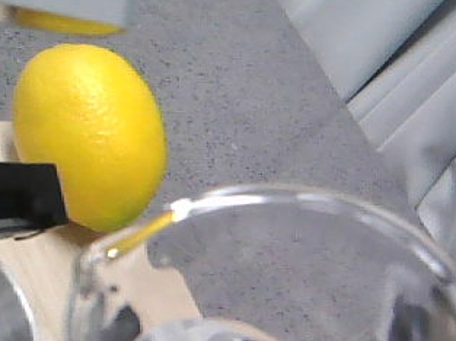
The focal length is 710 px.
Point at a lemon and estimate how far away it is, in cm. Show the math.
Position in the image: (86, 115)
Opposite edges: (32, 60), (150, 200)
Apparent size = √((150 − 32)² + (200 − 60)²) = 183 px
True size ≈ 7.9 cm
Depth = focal length × true size / apparent size = 710 × 7.9 / 183 = 30.7 cm
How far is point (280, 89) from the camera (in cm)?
60.2
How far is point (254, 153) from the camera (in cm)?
51.2
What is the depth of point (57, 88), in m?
0.30
